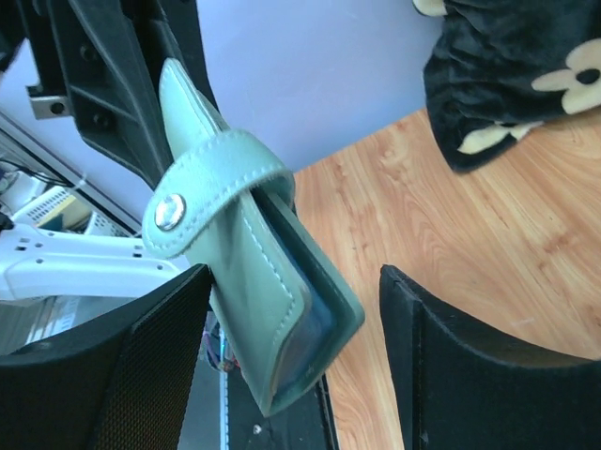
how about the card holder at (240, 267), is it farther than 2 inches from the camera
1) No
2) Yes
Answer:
2
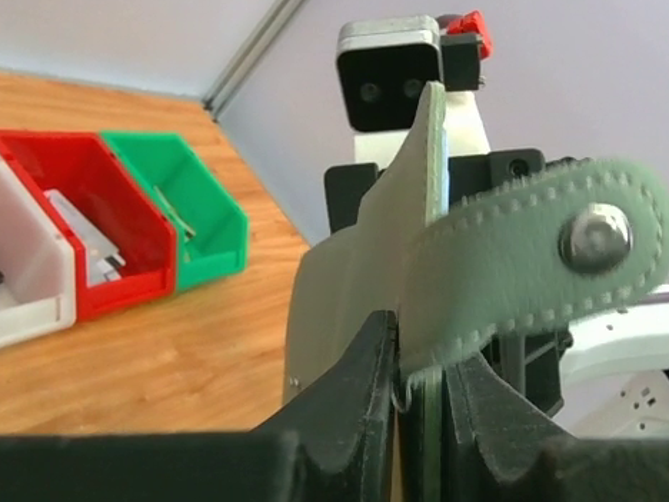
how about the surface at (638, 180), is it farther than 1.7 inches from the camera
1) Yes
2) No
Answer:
1
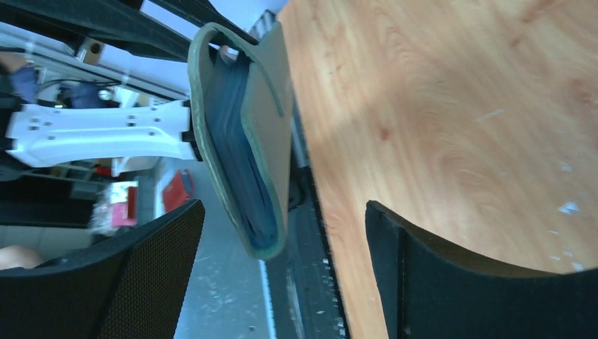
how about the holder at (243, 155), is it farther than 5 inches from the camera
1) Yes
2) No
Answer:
2
